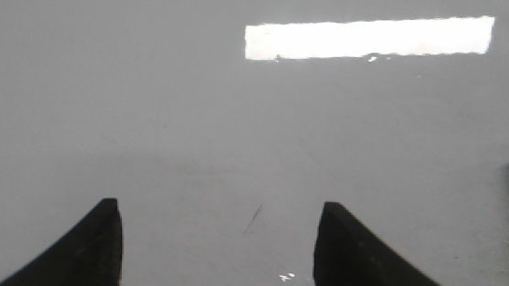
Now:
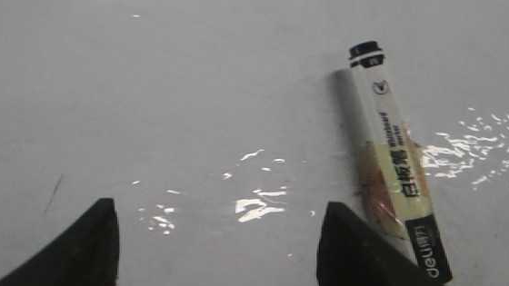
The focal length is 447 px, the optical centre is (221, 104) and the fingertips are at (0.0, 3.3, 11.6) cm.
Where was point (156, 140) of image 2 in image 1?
[340, 191]
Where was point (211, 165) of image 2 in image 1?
[385, 225]
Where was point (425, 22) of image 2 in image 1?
out of view
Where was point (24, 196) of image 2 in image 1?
[232, 214]
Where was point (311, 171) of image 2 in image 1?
[482, 253]
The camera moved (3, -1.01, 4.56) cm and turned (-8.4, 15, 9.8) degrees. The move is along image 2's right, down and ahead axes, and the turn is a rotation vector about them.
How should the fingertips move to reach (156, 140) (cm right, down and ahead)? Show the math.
Same point in image 1: (340, 191)
Lens distortion: small
Corrected for the turn = (340, 191) rotated by (8.4, -15, -9.8) degrees = (227, 112)
Shift in x = 227 − 156 = 71 px
Pixels from centre = 227 − 221 = 6 px
Depth = (focal length × move right − pixels from centre × move ahead) ÷ shift = (447 × 3 − 6 × 4.56) ÷ 71 = (1341 − 27.36) ÷ 71 = 1313.64 ÷ 71 = 18.5 cm
Right of the camera = (x − centre x) × depth ÷ focal length = (156 − 221) × 18.5 ÷ 447 = -2.7 cm
Down from the camera = (y − centre y) × depth ÷ focal length = (140 − 104) × 18.5 ÷ 447 = 1.5 cm
Offset = (right, down, depth) − fingertips = (-2.7, 1.5, 18.5) − (0.0, 3.3, 11.6) = (-2.7, -1.8, 6.9) cm
Between the fingers? no
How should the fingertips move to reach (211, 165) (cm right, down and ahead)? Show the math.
Same point in image 1: (385, 225)
Lens distortion: small
Corrected for the turn = (385, 225) rotated by (8.4, -15, -9.8) degrees = (270, 134)
Shift in x = 270 − 211 = 59 px
Pixels from centre = 270 − 221 = 49 px
Depth = (focal length × move right − pixels from centre × move ahead) ÷ shift = (447 × 3 − 49 × 4.56) ÷ 59 = (1341 − 223.44) ÷ 59 = 1117.56 ÷ 59 = 18.9 cm
Right of the camera = (x − centre x) × depth ÷ focal length = (211 − 221) × 18.9 ÷ 447 = -0.4 cm
Down from the camera = (y − centre y) × depth ÷ focal length = (165 − 104) × 18.9 ÷ 447 = 2.6 cm
Offset = (right, down, depth) − fingertips = (-0.4, 2.6, 18.9) − (0.0, 3.3, 11.6) = (-0.4, -0.7, 7.3) cm
Between the fingers? no
